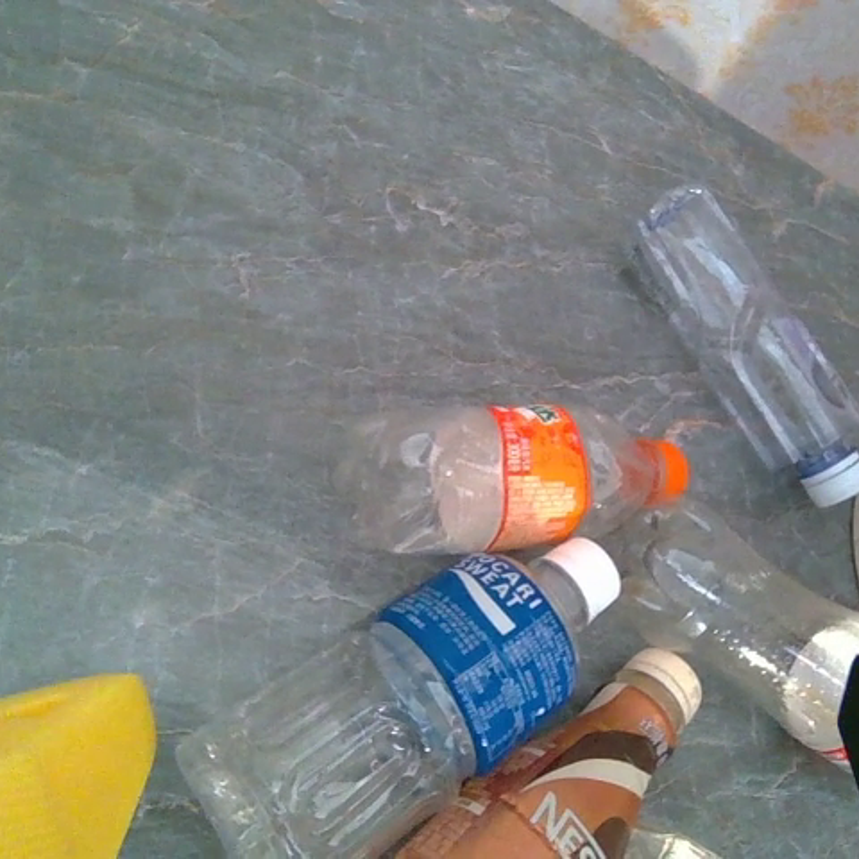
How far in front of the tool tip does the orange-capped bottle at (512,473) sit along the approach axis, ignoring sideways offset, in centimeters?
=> ~15.6 cm
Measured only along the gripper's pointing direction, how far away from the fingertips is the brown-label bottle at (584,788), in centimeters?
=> ~8.8 cm
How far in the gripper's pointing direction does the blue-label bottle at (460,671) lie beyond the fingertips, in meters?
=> ~0.092 m
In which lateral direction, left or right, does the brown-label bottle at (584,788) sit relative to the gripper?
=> right
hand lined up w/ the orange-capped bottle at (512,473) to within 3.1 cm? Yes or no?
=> no
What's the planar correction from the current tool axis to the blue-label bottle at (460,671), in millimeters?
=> left by 10 mm and down by 88 mm
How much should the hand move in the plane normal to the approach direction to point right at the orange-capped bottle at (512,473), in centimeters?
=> right by 0.6 cm and down by 5.4 cm
